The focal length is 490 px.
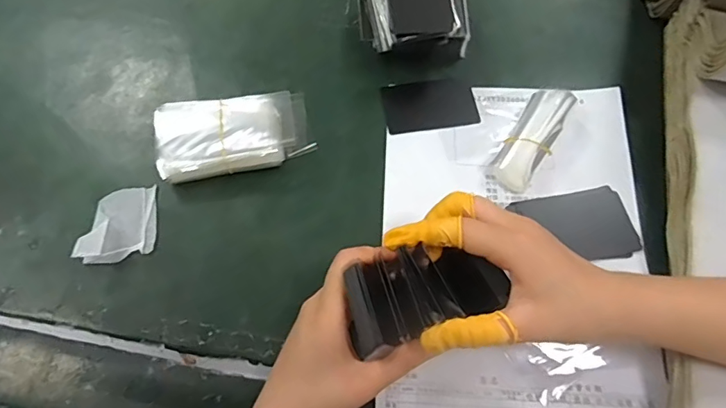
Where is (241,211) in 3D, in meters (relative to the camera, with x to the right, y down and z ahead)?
(-0.100, 0.007, 0.403)

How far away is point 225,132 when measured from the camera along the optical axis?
0.41 m

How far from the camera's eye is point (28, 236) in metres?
0.40

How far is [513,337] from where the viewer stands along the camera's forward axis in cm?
28.6

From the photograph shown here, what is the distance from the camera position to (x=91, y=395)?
0.37m

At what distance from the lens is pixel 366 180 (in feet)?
1.38

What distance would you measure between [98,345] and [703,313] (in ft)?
1.37

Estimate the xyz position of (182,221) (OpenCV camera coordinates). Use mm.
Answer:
(-149, 14, 401)

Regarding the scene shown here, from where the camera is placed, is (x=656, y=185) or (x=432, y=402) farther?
(x=656, y=185)

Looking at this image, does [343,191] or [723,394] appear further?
[343,191]

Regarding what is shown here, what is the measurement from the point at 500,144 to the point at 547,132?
40 millimetres

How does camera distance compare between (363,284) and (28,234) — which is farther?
(28,234)

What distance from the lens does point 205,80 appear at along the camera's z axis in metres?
0.45

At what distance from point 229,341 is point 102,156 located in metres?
0.20

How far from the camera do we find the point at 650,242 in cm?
39.3

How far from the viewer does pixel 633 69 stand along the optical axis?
462 millimetres

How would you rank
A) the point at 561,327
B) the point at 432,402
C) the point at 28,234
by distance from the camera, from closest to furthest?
the point at 561,327 < the point at 432,402 < the point at 28,234

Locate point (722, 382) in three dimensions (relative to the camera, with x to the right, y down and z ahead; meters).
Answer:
(0.231, 0.115, 0.312)

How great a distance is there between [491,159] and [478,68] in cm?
10.5

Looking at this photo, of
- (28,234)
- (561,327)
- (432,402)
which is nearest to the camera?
(561,327)

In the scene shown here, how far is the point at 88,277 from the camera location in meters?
0.39

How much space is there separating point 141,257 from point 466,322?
26.3 cm

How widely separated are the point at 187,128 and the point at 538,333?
0.31 metres
